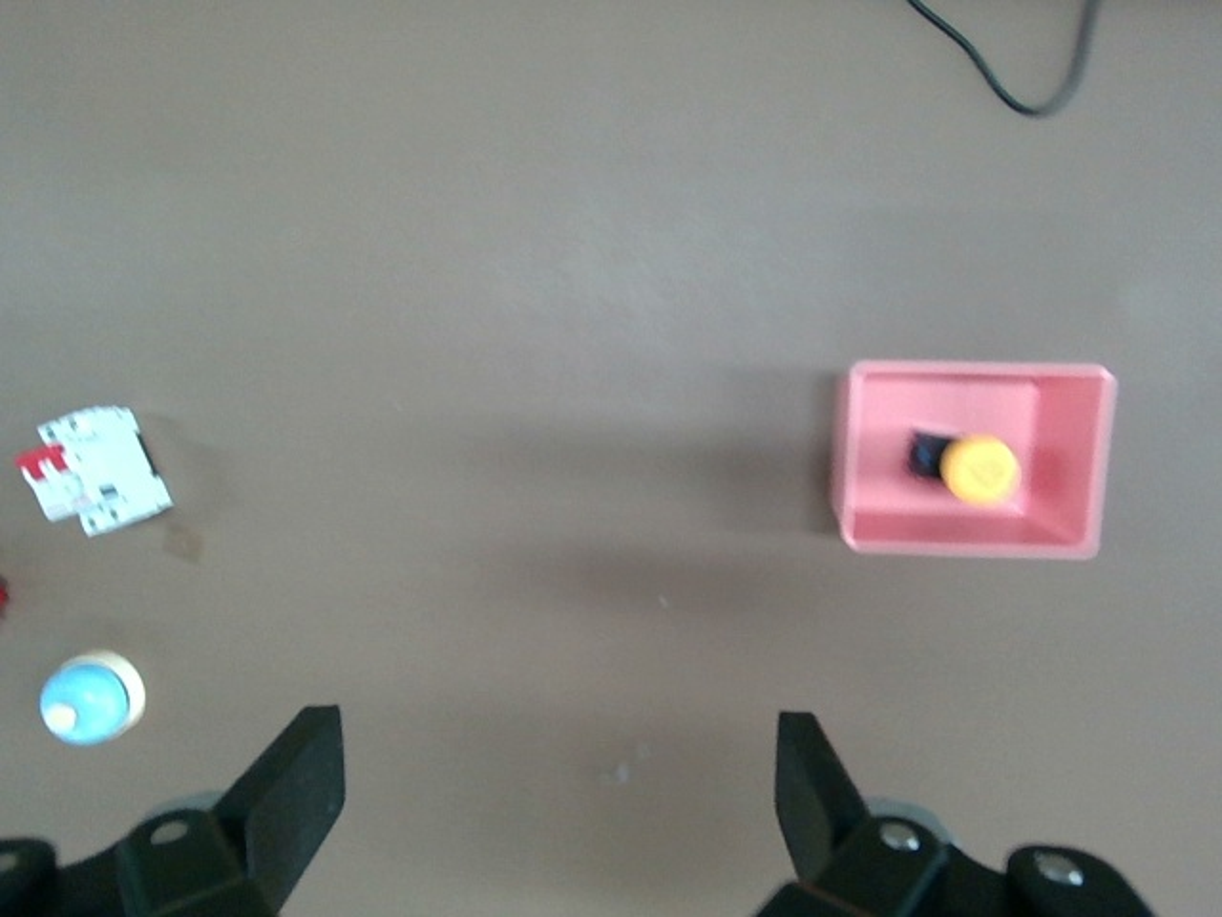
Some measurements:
the yellow button width (real) ... 43 mm
the yellow button depth (from camera) ... 413 mm
